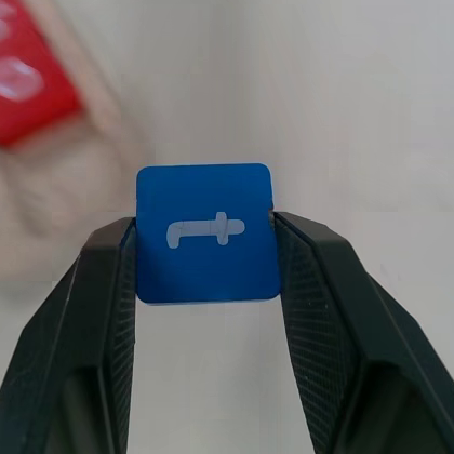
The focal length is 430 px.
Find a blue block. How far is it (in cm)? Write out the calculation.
Position in the image: (205, 235)
Endpoints: (205, 165), (209, 300)
Size in the image = sqrt((209 - 205)**2 + (300 - 165)**2) = 135 px
Actual size ~ 3.2 cm
Depth = focal length * actual size / size in the image = 430 * 3.2 / 135 = 10.2 cm
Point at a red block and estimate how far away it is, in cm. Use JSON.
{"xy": [21, 91], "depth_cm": 15.2}
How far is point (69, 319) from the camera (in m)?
0.06
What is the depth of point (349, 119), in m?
0.16
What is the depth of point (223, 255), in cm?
9.5
